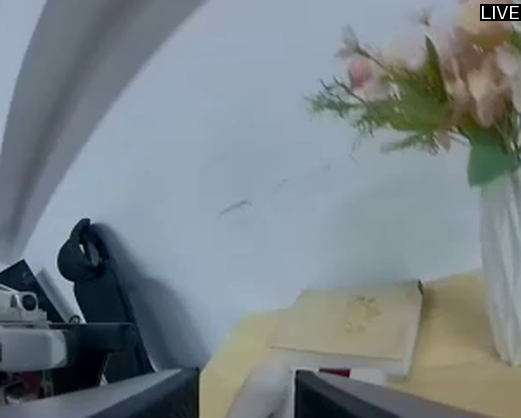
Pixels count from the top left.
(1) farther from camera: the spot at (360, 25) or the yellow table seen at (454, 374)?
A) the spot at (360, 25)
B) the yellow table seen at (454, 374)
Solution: A) the spot at (360, 25)
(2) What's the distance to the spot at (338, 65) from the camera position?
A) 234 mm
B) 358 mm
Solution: B) 358 mm
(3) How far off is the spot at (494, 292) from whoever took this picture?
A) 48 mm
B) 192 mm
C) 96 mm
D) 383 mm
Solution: B) 192 mm
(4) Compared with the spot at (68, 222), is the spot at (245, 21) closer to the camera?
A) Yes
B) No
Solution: A) Yes
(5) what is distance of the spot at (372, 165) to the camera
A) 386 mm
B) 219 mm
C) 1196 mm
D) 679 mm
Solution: A) 386 mm
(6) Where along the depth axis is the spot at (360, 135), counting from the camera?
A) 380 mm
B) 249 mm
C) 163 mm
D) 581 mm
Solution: A) 380 mm
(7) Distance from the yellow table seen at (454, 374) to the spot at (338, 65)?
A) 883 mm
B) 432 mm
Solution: B) 432 mm
